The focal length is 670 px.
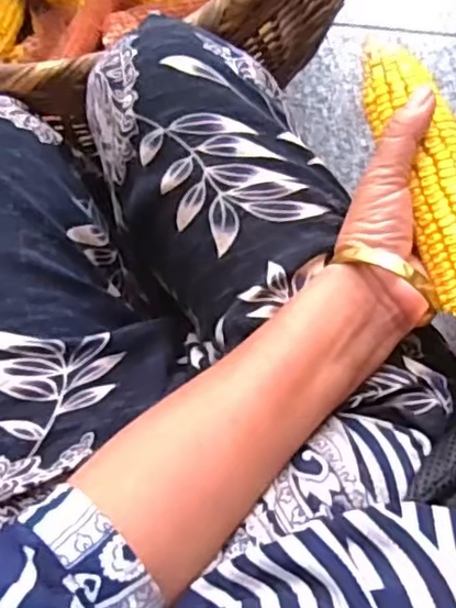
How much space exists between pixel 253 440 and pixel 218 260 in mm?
111

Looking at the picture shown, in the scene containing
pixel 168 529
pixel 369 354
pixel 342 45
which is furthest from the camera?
pixel 342 45

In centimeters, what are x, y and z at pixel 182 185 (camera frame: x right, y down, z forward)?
(-2.4, -6.6, 37.2)

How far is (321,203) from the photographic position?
1.231 feet

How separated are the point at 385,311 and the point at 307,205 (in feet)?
0.255

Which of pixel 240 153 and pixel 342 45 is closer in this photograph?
pixel 240 153

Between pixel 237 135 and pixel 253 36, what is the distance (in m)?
0.138

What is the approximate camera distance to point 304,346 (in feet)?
1.054

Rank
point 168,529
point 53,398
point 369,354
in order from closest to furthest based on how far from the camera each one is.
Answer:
point 168,529, point 369,354, point 53,398

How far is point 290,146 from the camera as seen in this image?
1.258 feet

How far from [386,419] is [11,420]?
0.679 ft

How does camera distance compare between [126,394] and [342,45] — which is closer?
[126,394]

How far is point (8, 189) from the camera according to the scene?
1.337 ft

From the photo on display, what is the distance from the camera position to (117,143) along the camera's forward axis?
39.1 cm

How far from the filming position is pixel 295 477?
31.6cm

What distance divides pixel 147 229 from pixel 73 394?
106mm

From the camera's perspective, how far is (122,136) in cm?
38.4

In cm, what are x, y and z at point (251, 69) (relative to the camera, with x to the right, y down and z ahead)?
(1.5, -14.8, 41.9)

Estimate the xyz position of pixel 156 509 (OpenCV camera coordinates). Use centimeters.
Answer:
(-2.9, 8.6, 28.4)

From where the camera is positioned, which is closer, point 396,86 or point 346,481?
point 346,481

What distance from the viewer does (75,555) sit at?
0.271 meters

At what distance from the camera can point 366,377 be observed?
345 millimetres
